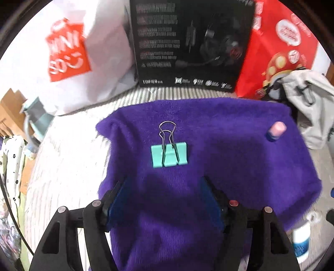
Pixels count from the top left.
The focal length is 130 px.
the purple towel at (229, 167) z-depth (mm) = 154
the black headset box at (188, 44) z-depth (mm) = 167
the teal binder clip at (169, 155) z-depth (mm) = 150
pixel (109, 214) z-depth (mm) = 67
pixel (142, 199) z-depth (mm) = 133
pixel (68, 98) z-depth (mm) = 177
